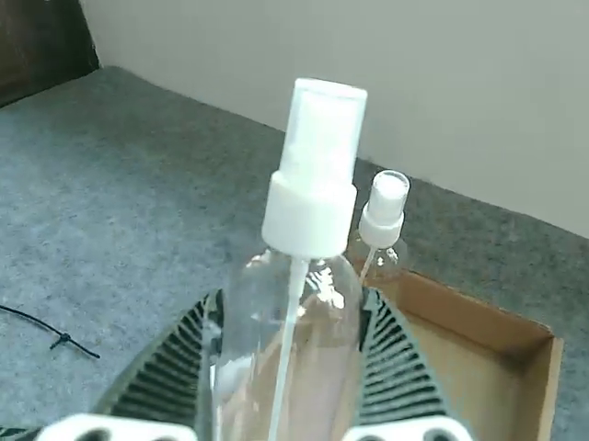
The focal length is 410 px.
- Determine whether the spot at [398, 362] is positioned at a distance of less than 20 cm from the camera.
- Yes
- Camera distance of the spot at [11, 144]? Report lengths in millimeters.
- 488 mm
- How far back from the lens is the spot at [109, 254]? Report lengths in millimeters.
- 364 mm
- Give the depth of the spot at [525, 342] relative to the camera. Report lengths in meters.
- 0.272 m
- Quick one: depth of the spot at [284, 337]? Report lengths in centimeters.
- 11.7 cm
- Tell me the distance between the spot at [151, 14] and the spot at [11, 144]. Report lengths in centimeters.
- 23.0 cm
